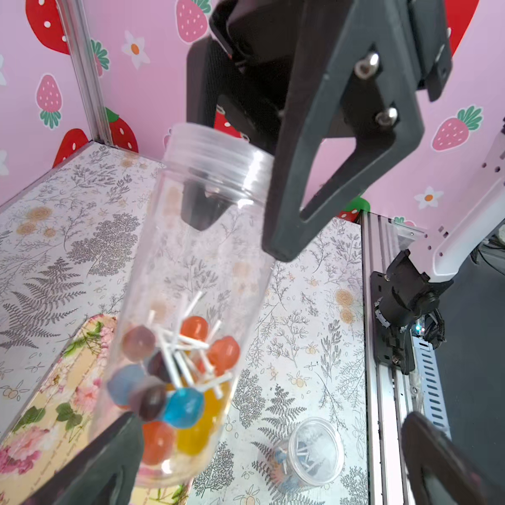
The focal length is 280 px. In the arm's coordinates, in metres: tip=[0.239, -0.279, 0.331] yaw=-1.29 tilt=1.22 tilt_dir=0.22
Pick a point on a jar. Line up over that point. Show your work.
Jar: at (166, 342)
Where the gripper would land: below the picture
Offset right in the picture ≈ -0.042 m
Offset up in the picture ≈ 0.024 m
Picture right, in the arm's axes = (cos(yaw), sin(yaw)) = (cos(-1.29), sin(-1.29)) = (0.277, -0.961)
Picture up, in the arm's axes = (-sin(yaw), cos(yaw)) = (0.961, 0.277)
Move = offset right · picture right + offset up · picture up = -0.042 · (0.277, -0.961) + 0.024 · (0.961, 0.277) = (0.011, 0.047) m
New position = tip + move = (0.239, -0.279) + (0.011, 0.047) = (0.250, -0.232) m
Length of the move = √(0.011² + 0.047²) = 0.048 m
Lined up before moving (within 0.02 m)? 0.048 ≥ 0.02, so no
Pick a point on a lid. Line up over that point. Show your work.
Lid: at (222, 158)
Where the gripper would land: below the picture
Offset right in the picture ≈ -0.027 m
Offset up in the picture ≈ 0.065 m
Picture right, in the arm's axes = (cos(yaw), sin(yaw)) = (cos(-1.29), sin(-1.29)) = (0.277, -0.961)
Picture up, in the arm's axes = (-sin(yaw), cos(yaw)) = (0.961, 0.277)
Move = offset right · picture right + offset up · picture up = -0.027 · (0.277, -0.961) + 0.065 · (0.961, 0.277) = (0.055, 0.044) m
New position = tip + move = (0.239, -0.279) + (0.055, 0.044) = (0.294, -0.235) m
Length of the move = √(0.055² + 0.044²) = 0.070 m
Lined up before moving (within 0.02 m)? 0.070 ≥ 0.02, so no
